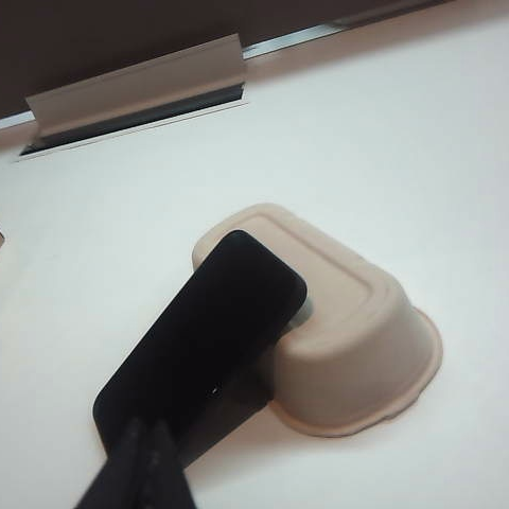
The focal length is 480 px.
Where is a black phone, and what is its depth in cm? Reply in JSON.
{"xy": [187, 376], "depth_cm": 28.0}
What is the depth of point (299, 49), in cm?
72.2
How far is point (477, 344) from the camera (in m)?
0.283
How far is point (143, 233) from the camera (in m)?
0.492
